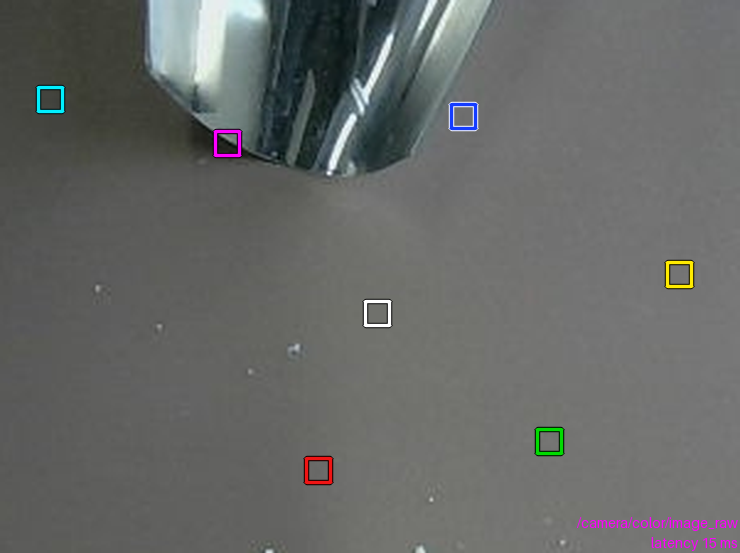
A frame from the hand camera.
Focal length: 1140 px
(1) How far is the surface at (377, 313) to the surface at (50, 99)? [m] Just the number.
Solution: 0.101
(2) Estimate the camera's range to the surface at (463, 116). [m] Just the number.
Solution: 0.295
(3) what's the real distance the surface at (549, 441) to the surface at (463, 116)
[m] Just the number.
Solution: 0.088
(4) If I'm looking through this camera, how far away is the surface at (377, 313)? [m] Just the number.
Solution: 0.300
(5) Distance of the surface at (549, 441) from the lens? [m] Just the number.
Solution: 0.295
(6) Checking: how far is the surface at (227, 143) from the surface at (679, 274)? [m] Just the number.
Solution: 0.122
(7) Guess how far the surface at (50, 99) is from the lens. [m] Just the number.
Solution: 0.309
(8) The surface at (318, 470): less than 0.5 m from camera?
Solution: Yes
